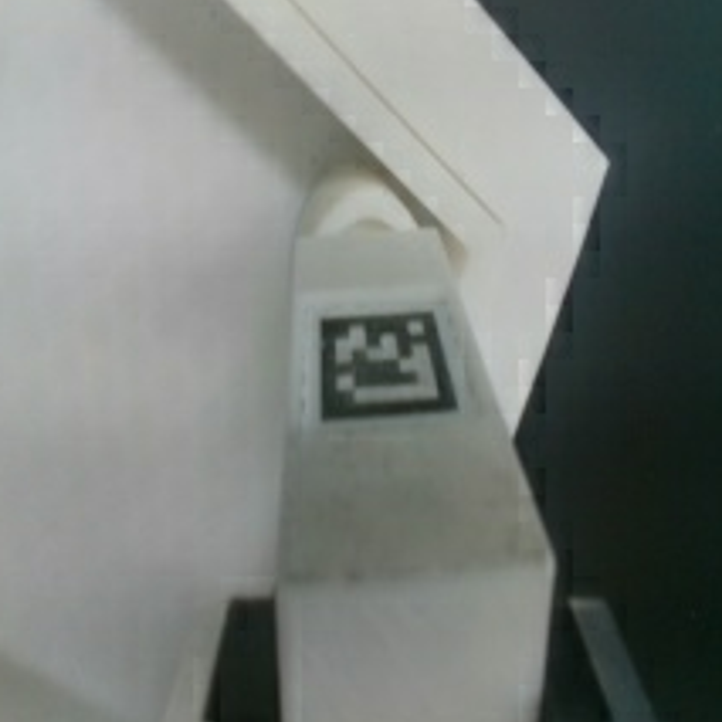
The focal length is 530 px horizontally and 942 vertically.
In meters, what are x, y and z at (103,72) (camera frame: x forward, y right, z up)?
(0.132, -0.064, 0.040)

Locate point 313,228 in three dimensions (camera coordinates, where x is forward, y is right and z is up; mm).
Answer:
(128, -11, 18)

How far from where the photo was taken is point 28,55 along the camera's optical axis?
0.129m

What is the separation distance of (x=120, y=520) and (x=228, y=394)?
0.037 metres

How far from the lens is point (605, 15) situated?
153 mm

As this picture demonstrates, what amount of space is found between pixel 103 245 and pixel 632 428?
16.7cm

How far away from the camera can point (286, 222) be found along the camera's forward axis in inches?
5.75

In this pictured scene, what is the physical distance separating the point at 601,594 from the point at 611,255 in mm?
70

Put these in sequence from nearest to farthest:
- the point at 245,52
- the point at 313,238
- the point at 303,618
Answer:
1. the point at 303,618
2. the point at 313,238
3. the point at 245,52

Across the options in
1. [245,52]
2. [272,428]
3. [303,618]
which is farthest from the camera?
[272,428]

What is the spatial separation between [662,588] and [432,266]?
146 mm

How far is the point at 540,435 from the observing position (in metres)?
0.176

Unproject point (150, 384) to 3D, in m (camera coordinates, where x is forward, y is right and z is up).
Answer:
(0.149, -0.058, -0.004)

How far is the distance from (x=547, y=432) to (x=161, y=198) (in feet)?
0.410

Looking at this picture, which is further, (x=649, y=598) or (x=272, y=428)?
(x=649, y=598)

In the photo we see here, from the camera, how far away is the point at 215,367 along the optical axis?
0.151 metres

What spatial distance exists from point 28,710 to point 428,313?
144 millimetres

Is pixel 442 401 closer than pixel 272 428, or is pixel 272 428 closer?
pixel 442 401

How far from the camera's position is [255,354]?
0.152m

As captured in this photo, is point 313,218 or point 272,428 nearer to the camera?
point 313,218

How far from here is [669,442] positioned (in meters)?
0.185

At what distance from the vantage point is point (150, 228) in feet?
0.463

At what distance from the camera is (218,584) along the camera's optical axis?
16.3 cm
